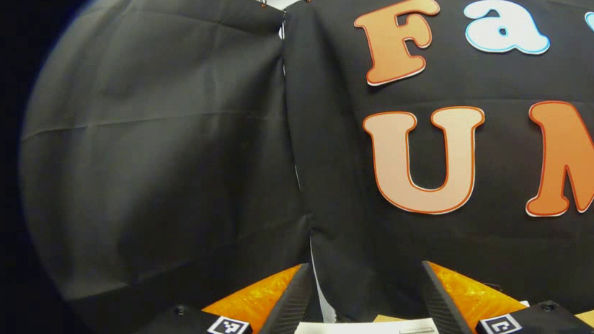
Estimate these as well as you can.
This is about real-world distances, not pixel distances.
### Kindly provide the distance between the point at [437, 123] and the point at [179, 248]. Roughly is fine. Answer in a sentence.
The straight-line distance between the point at [437, 123] and the point at [179, 248] is 72 cm.

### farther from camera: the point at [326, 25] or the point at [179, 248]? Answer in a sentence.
Of the point at [326, 25] and the point at [179, 248], the one farther from the camera is the point at [326, 25].

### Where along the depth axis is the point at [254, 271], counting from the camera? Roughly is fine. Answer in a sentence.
Looking through the camera, the point at [254, 271] is about 64 cm away.

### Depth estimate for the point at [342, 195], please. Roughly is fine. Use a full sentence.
The distance from the camera to the point at [342, 195] comes out to 76 cm.

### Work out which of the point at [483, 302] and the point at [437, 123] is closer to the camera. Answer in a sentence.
For the point at [483, 302] versus the point at [437, 123], closer to the camera is the point at [483, 302].

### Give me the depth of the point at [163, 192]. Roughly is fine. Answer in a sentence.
From the lens, the point at [163, 192] is about 47 cm away.

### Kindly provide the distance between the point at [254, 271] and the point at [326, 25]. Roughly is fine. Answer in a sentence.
The direct distance between the point at [254, 271] and the point at [326, 25] works out to 100 cm.

